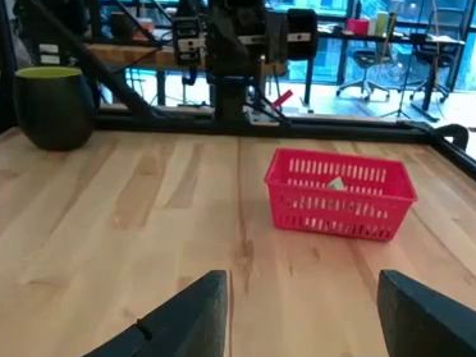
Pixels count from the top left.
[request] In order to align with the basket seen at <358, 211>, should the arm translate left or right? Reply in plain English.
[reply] The lateral correction needed for the basket seen at <358, 211> is to the right.
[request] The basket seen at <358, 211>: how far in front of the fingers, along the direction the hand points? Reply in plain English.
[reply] The approach-axis offset between the TCP and the basket seen at <358, 211> is 294mm.
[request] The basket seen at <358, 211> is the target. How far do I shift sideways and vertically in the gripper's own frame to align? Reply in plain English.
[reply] In the gripper's frame, pointing the fingers straight at the basket seen at <358, 211> calls for a shift of 74mm right and 80mm down.
